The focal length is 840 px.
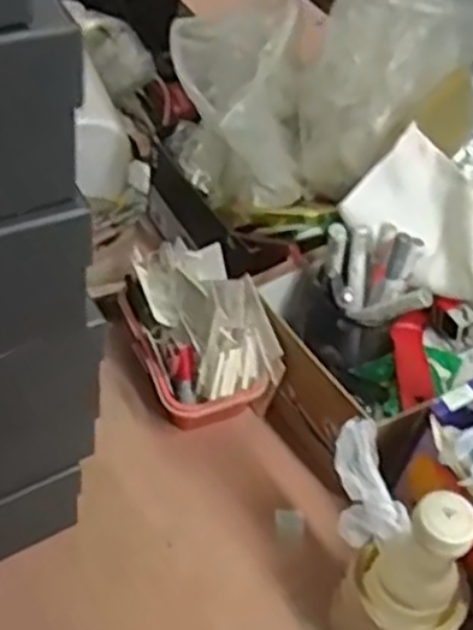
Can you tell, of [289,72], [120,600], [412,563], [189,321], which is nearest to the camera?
[412,563]

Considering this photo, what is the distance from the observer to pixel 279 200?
86.6 centimetres

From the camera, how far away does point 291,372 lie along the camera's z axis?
0.75m

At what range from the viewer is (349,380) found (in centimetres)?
80.9

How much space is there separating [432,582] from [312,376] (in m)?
0.22

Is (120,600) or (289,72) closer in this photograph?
(120,600)

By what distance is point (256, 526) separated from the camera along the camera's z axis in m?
0.73

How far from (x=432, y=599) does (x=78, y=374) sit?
11.23 inches

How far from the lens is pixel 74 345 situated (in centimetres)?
49.7

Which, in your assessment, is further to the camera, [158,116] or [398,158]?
[158,116]

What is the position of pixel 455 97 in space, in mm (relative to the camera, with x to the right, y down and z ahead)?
(223, -221, 869)

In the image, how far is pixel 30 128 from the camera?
35.6 cm

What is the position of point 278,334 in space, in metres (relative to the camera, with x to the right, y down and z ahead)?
(0.037, 0.018, 0.744)

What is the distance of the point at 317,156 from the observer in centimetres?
84.0

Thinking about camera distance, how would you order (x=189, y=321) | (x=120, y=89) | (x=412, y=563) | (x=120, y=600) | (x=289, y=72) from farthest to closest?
(x=120, y=89), (x=289, y=72), (x=189, y=321), (x=120, y=600), (x=412, y=563)

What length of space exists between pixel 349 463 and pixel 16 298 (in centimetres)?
30.6

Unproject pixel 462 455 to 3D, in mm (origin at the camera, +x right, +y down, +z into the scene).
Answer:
(162, 101, 610)

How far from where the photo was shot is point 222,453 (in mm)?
789

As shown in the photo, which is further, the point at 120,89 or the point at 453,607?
the point at 120,89

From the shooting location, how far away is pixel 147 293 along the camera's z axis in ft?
2.59

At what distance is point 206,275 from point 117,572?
275 mm

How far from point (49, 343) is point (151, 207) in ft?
1.68

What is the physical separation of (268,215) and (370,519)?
342 millimetres
